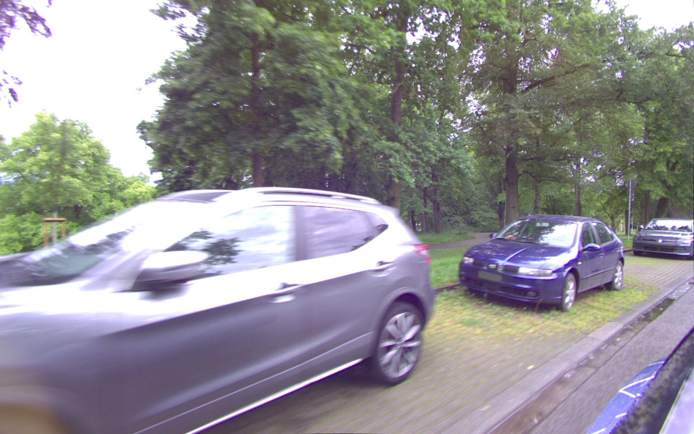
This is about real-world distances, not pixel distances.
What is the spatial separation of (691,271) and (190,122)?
13.2m

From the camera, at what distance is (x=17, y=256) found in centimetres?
241

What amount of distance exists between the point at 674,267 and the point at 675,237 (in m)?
3.52

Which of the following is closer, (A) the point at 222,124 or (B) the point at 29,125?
(A) the point at 222,124

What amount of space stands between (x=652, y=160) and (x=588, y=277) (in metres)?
27.3

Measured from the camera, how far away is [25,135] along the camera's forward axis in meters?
38.9

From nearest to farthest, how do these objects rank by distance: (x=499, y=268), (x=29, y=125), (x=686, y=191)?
1. (x=499, y=268)
2. (x=686, y=191)
3. (x=29, y=125)

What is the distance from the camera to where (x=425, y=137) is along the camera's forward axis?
1287 cm

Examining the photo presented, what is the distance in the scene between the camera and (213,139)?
361 inches

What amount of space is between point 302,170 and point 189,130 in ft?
26.5

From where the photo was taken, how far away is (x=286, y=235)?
242 centimetres

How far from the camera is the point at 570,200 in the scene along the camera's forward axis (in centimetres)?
4458

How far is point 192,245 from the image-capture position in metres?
2.03

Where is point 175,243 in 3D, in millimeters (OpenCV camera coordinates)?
(-926, 162, 1997)

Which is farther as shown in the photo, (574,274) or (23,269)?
(574,274)

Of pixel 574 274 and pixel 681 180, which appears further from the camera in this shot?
pixel 681 180

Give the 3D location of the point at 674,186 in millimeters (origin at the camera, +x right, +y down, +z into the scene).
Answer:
(25377, -1959, 27434)

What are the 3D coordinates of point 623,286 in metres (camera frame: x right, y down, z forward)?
(5.57, 1.40, 7.11)

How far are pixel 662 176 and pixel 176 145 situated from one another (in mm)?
35798

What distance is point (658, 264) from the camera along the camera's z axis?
422 inches

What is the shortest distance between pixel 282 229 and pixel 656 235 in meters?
16.1

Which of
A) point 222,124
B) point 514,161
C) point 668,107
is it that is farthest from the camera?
point 514,161

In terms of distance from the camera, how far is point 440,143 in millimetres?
13190
